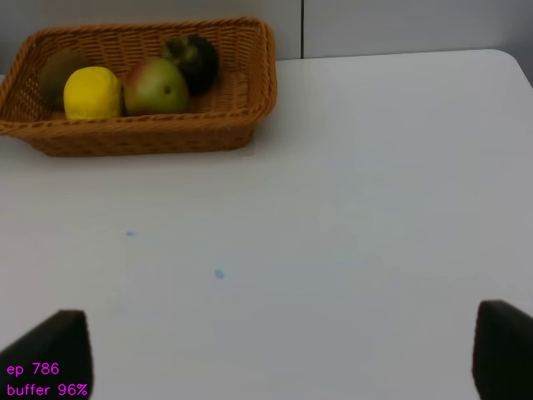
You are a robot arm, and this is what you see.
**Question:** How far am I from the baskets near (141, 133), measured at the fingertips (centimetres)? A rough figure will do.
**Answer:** Distance is 43 cm.

